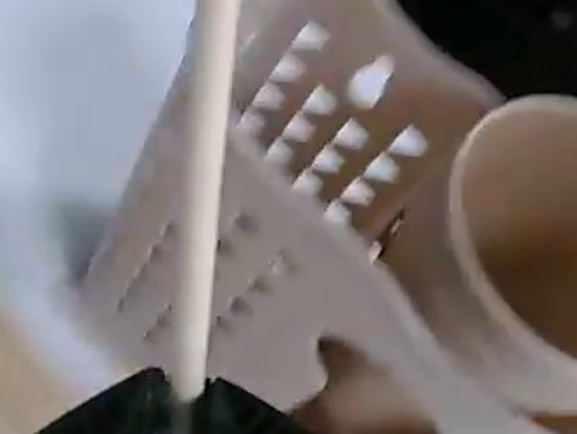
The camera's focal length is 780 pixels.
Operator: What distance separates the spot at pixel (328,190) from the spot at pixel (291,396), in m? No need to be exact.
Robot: Approximately 0.09 m.
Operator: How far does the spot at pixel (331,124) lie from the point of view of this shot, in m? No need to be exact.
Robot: Approximately 0.29 m.
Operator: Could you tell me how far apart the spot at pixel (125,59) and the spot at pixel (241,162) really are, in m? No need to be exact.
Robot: Approximately 0.21 m.
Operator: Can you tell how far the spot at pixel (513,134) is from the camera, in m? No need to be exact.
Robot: Approximately 0.23 m.
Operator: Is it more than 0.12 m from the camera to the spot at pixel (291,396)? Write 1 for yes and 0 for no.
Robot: 1
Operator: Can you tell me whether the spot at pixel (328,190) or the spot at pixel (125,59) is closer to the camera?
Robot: The spot at pixel (328,190).
